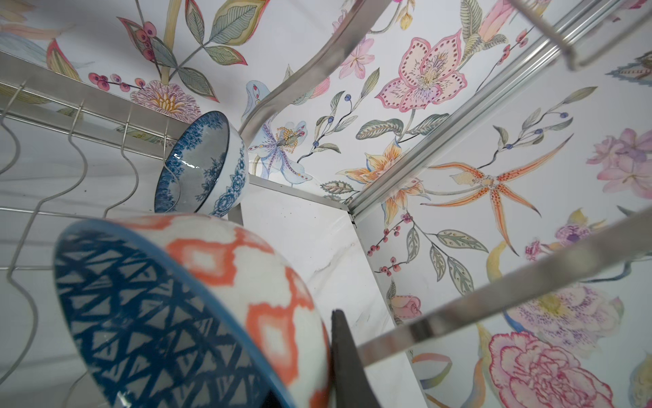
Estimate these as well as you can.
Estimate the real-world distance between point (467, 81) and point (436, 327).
Roughly 48.2cm in a straight line.
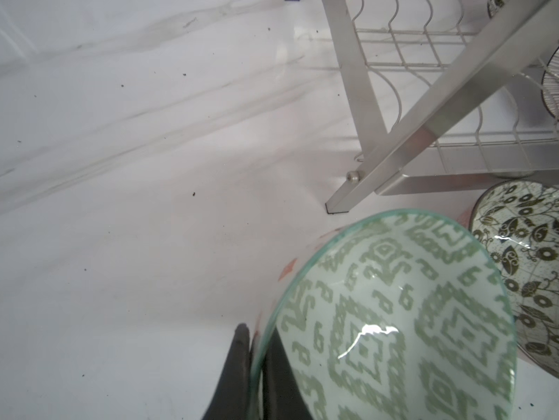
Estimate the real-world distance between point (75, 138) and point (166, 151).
Roughly 8.2cm in a straight line.
